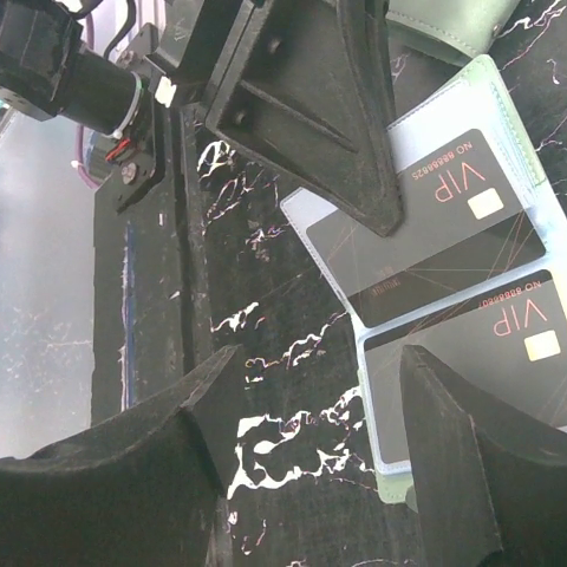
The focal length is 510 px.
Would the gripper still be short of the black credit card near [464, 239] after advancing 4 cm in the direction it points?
yes
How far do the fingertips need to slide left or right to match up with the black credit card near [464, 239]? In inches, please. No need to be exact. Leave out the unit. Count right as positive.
2
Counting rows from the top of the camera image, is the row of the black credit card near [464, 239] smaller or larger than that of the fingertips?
smaller
